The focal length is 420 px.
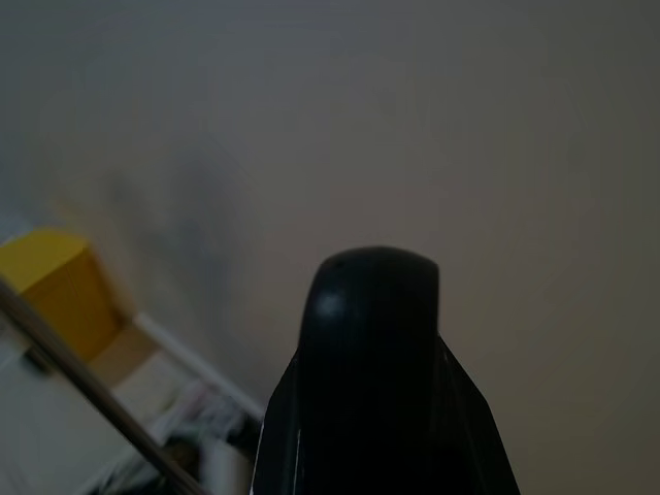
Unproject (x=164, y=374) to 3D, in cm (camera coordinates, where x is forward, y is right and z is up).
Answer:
(89.5, -35.4, -28.4)

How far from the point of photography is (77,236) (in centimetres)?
92.7

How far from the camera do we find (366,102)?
0.875 feet

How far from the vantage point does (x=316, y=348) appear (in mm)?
62

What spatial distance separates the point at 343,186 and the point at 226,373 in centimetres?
54.6

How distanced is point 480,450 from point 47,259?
99.8 cm

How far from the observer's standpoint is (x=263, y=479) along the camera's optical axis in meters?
0.067

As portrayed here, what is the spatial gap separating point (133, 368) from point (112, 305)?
16.4 cm

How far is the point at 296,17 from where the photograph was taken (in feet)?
0.889

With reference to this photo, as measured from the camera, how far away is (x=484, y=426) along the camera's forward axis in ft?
0.234

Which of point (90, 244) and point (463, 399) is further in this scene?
point (90, 244)

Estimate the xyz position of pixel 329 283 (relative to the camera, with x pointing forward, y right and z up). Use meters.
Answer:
(0.061, 0.000, -0.006)

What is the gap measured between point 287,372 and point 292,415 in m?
0.011

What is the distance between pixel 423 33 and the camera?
0.726 feet

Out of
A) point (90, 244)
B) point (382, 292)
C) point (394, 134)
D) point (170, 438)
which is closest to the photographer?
point (382, 292)

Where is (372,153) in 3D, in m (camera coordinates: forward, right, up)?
(0.283, 0.029, 0.060)

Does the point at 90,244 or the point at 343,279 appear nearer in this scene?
the point at 343,279

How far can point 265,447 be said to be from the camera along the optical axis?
0.071 m

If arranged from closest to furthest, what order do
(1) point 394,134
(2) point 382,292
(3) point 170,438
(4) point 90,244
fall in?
(2) point 382,292 < (1) point 394,134 < (3) point 170,438 < (4) point 90,244

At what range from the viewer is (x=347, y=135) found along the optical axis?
291 mm

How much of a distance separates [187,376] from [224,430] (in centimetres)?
16.7

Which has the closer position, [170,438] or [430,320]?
[430,320]

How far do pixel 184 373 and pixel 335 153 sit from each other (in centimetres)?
73.1
